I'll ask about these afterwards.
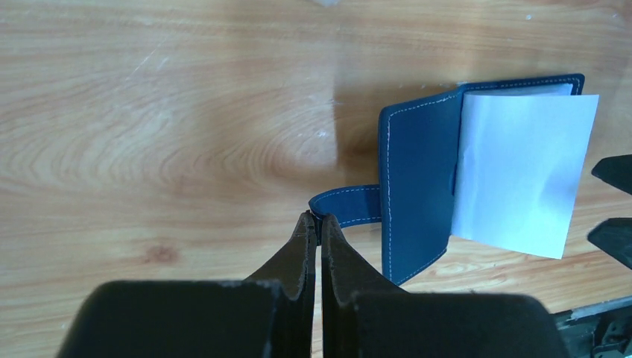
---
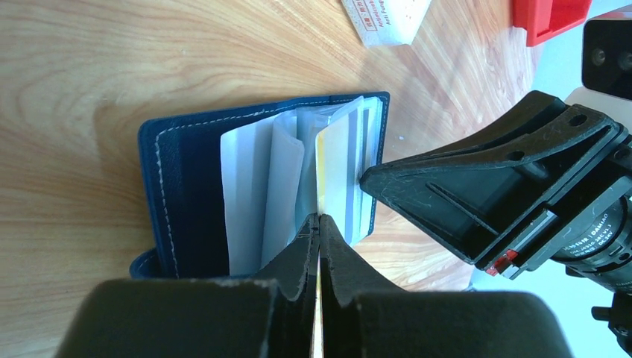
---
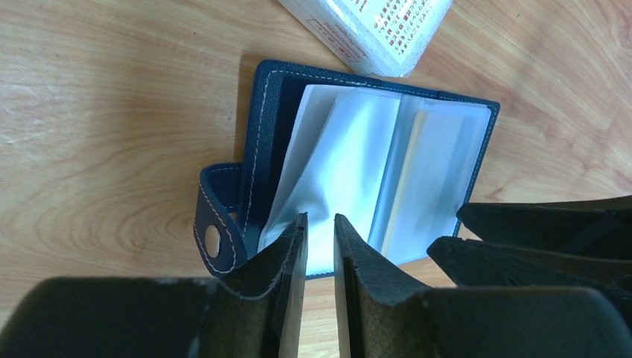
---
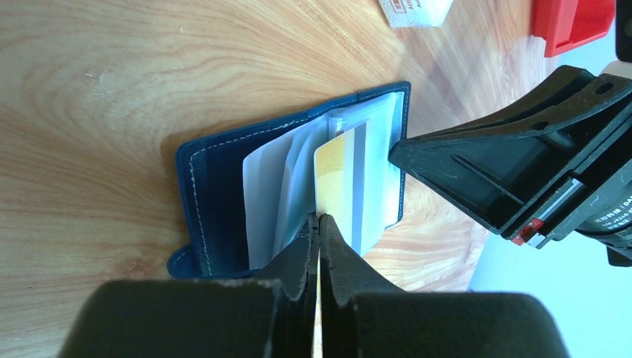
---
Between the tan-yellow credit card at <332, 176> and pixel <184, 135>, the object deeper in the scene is the tan-yellow credit card at <332, 176>.
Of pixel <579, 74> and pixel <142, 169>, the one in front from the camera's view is pixel <142, 169>.
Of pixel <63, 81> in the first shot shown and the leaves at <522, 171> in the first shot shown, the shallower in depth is pixel <63, 81> in the first shot shown.
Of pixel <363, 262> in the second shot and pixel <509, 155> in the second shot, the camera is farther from pixel <509, 155> in the second shot.
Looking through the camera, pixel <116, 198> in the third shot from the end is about 4.0 in away.
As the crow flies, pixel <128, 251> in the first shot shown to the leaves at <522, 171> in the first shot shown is 8.6 in.
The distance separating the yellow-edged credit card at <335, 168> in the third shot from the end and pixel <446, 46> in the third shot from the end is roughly 7.5 in.
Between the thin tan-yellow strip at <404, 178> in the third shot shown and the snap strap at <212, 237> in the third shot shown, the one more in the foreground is the snap strap.
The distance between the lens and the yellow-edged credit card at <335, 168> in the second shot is 6.3 in.
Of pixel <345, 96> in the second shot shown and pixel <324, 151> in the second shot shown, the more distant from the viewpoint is pixel <345, 96> in the second shot shown.
